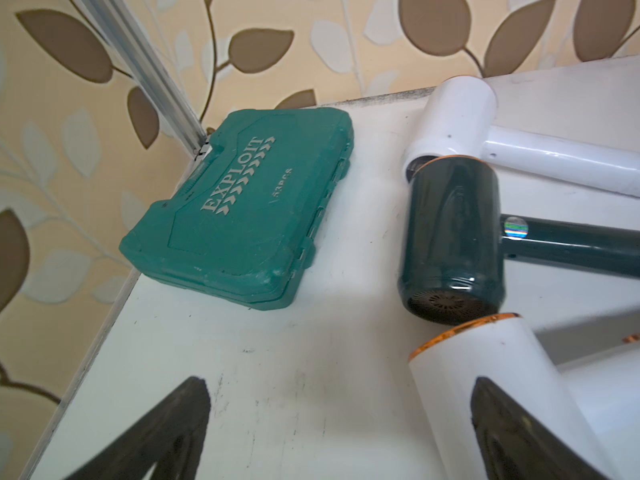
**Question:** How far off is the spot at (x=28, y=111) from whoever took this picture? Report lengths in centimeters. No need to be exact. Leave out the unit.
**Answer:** 30

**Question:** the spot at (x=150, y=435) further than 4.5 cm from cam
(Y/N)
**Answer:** Y

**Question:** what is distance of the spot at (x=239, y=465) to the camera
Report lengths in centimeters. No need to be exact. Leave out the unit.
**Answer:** 20

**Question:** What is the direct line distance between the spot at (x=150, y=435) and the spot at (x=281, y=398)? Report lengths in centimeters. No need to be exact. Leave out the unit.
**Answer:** 16

